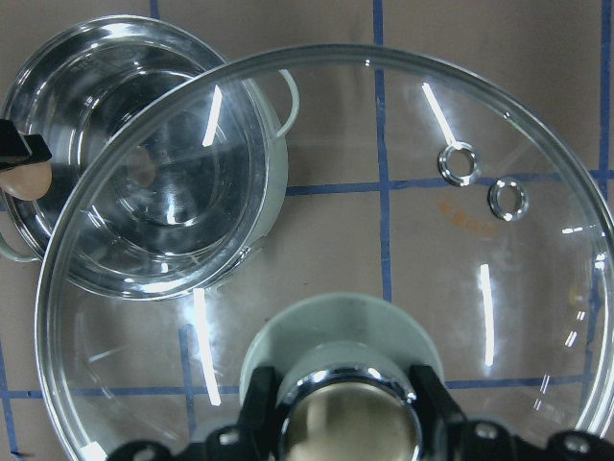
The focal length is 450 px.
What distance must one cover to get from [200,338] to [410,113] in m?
0.35

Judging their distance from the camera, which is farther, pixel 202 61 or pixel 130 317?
pixel 130 317

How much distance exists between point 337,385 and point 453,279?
405 mm

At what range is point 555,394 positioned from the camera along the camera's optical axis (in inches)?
20.01

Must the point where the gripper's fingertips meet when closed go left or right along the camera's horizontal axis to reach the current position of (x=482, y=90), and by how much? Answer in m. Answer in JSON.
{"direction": "right", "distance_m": 0.061}

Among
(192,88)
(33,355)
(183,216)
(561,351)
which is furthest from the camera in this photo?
(33,355)

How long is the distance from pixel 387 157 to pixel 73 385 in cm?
37.9

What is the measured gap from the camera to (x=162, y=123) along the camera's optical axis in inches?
7.46

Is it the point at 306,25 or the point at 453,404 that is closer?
the point at 453,404

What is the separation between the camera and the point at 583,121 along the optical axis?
0.47 meters

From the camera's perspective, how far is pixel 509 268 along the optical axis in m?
0.50

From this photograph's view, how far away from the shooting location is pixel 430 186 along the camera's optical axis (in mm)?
494

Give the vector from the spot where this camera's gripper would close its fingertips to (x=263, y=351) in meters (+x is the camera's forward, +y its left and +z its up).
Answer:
(0.000, 0.028, 0.014)

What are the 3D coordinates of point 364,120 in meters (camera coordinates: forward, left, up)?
(0.488, -0.060, 0.120)

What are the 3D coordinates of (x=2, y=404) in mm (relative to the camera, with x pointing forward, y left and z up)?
(566, 392, -223)

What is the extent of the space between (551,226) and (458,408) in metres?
0.43

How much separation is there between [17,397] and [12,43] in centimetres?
42.8

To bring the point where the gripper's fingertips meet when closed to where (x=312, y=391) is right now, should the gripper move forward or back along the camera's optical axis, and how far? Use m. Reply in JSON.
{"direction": "back", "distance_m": 0.027}

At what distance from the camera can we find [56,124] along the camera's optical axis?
1.352 feet

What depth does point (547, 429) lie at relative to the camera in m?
0.48

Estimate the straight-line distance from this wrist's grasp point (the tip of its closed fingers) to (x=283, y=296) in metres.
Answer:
0.36

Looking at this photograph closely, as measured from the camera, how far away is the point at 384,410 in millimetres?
132

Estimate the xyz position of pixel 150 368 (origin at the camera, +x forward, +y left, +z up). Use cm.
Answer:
(54.0, 19.2, -16.7)

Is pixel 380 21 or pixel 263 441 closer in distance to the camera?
pixel 263 441

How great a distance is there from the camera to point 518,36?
0.47 meters

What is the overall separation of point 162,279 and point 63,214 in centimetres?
23.5

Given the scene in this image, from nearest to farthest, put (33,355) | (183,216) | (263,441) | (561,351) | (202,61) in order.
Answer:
1. (263,441)
2. (202,61)
3. (183,216)
4. (561,351)
5. (33,355)
